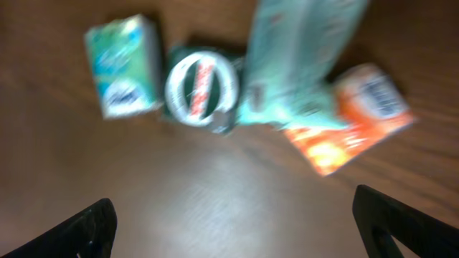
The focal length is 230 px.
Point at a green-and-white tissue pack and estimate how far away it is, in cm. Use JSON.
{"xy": [122, 41], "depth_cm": 18.5}
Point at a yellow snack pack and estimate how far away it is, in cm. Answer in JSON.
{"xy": [374, 107], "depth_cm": 15.7}
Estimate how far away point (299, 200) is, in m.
0.210
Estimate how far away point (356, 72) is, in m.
0.164
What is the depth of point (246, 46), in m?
0.196
